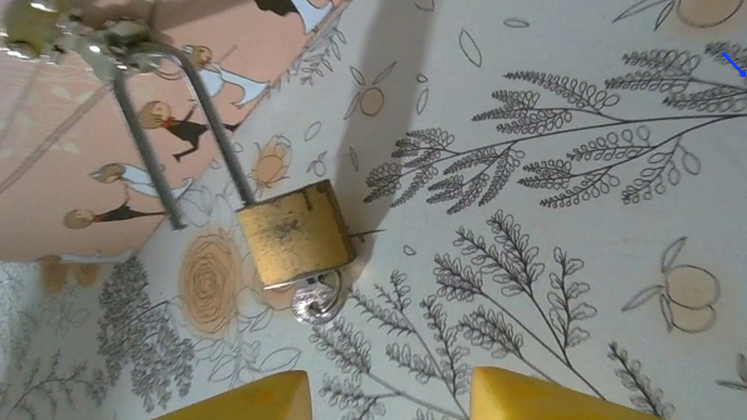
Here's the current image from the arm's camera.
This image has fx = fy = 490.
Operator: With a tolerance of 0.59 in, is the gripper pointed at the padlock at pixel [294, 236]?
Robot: No.
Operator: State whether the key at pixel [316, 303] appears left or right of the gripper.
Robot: Left.
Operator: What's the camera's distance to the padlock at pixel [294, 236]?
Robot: 5.6 in.
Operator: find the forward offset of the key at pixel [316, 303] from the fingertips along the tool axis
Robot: 2.2 in.
